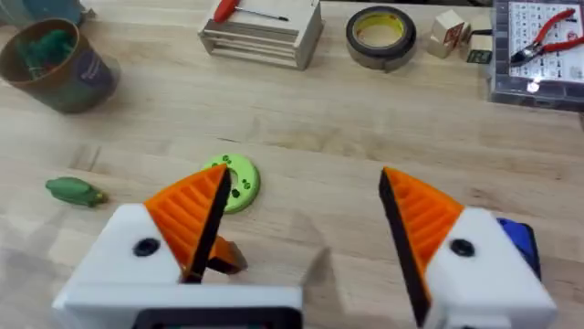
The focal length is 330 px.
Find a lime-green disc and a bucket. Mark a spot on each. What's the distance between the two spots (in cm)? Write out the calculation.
Lime-green disc: pixel (242, 168), depth: about 47.3 cm
Bucket: pixel (71, 88), depth: about 53.7 cm
Difference across the image: about 31.3 cm
Depth difference = 53.7 - 47.3 = 6.4 cm
Total distance = sqrt(difference across the image^2 + depth difference^2) = sqrt(31.3^2 + 6.4^2) = 31.9 cm
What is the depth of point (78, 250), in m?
0.476
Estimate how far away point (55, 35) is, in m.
0.542
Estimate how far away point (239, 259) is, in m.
0.436
